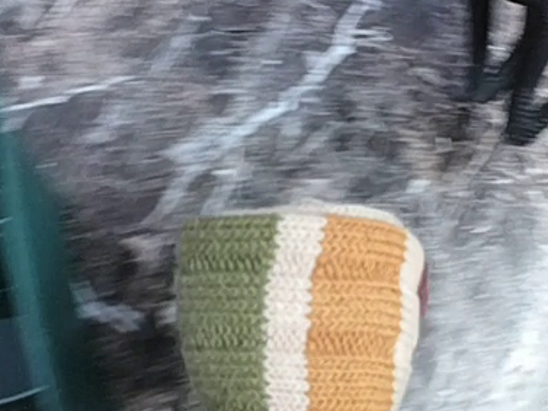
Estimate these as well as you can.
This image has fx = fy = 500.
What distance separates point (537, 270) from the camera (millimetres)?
234 mm or so.
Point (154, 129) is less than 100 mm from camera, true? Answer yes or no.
No
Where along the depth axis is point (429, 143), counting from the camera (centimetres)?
25.6 cm.
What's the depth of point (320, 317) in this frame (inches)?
2.9 in or so.
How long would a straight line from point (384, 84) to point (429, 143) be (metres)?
Around 0.042 m.
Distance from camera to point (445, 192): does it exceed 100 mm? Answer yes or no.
Yes
